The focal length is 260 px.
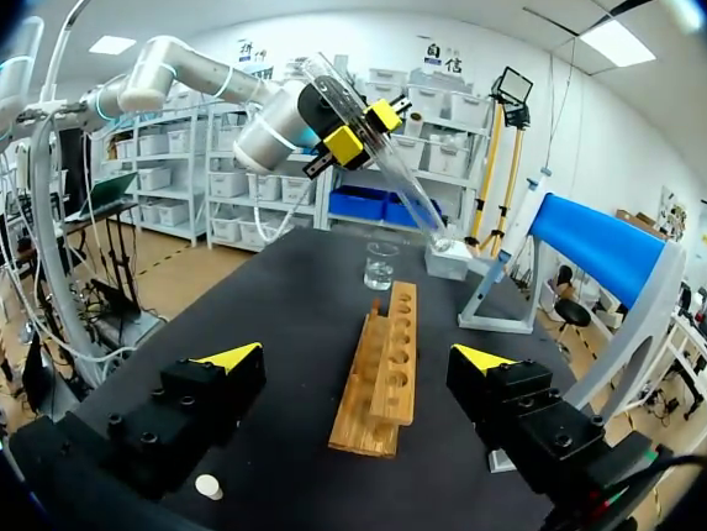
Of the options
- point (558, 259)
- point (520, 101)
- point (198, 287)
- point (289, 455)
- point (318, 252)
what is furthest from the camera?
point (558, 259)

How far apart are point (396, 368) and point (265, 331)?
0.230m

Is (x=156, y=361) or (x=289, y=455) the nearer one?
(x=289, y=455)

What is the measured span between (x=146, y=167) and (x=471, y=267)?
156.23 inches

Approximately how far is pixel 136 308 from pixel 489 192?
2.740 m

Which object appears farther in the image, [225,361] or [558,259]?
[558,259]

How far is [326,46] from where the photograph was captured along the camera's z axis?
186.6cm

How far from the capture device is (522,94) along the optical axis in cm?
122.5

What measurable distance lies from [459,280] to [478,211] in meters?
1.281

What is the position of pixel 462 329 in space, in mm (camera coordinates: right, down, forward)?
(196, 116, 434)

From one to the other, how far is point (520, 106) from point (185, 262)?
308.8 centimetres

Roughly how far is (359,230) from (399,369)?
6.877 feet

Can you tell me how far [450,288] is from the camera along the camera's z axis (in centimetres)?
57.5

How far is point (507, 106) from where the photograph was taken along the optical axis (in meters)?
1.520

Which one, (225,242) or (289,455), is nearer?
(289,455)

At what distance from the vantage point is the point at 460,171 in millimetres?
1707

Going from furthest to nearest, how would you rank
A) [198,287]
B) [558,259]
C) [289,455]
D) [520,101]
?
[558,259] > [198,287] > [520,101] > [289,455]

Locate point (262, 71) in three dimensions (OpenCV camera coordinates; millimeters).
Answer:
(-975, -2027, 2049)

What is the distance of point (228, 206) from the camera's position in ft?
8.225

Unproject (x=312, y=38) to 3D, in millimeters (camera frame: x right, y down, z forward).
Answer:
(-423, -2253, 1844)

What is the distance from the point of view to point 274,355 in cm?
33.6

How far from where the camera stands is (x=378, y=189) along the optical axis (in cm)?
236.5

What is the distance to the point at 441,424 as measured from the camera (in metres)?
0.253
